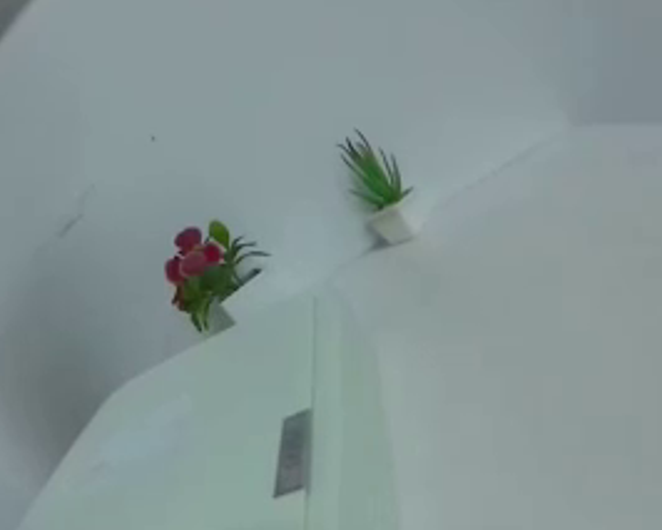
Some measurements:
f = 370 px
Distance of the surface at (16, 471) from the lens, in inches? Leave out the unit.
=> 22.5
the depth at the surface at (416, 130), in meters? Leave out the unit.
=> 0.483
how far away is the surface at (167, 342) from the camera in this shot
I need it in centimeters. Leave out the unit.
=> 52.6
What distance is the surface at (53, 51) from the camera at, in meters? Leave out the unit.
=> 0.425
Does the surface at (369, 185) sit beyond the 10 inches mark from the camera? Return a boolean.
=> True
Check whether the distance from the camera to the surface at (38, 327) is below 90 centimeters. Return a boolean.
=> True
